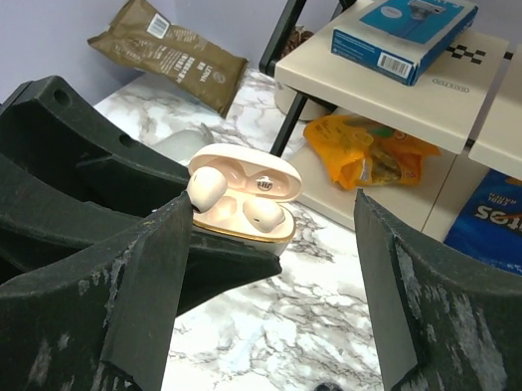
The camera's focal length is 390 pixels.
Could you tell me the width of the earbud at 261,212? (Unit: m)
0.014
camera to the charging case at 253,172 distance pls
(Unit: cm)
17.8
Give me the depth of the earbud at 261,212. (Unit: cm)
17.0
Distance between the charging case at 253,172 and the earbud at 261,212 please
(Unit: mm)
19
